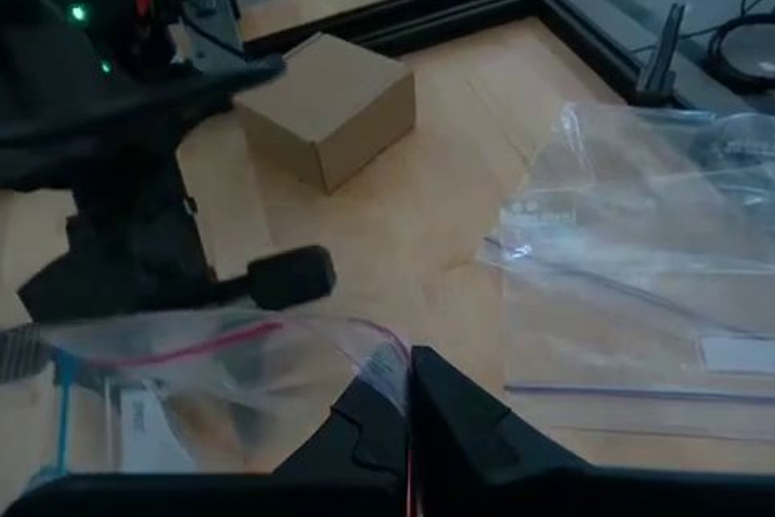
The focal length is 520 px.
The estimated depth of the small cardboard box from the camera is 38cm.
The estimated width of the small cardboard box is 12cm.
